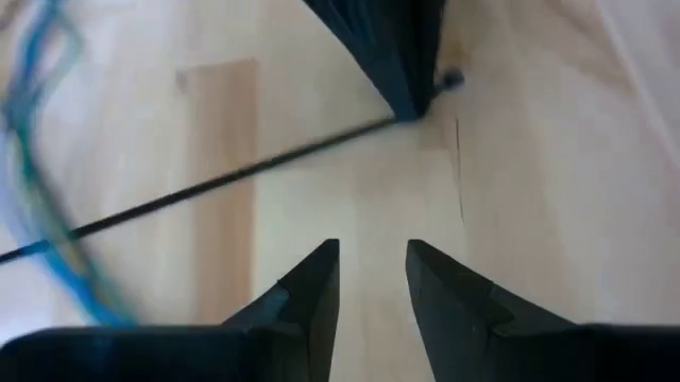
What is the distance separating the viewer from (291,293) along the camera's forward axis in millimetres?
69

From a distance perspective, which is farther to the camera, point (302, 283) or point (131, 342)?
point (302, 283)

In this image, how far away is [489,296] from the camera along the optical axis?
68 mm

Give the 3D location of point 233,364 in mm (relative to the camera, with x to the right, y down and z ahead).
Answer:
(-11, 18, 35)

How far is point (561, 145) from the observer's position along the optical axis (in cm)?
18.2

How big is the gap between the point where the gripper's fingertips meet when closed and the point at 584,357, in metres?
0.073

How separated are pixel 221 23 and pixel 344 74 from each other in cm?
9.3

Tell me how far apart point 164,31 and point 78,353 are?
24.4 centimetres

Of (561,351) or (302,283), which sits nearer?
(561,351)

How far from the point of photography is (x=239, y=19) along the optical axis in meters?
0.225

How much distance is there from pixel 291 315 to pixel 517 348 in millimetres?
36

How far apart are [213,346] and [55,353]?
1.6 cm

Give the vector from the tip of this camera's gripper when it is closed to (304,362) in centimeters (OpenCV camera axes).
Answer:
(-1.6, 0.8, -5.5)

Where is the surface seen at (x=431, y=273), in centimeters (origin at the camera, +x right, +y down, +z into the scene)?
(2.1, 1.9, 8.1)

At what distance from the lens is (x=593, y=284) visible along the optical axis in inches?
6.40

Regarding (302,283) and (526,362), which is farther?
(302,283)

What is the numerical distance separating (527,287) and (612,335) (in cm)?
13.9

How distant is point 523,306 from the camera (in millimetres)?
64

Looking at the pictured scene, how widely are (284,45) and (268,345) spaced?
0.210m

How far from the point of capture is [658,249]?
163 millimetres

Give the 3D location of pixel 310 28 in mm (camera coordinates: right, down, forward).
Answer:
(-21, -105, 218)

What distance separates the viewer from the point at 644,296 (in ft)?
0.525

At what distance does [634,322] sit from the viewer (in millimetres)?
157
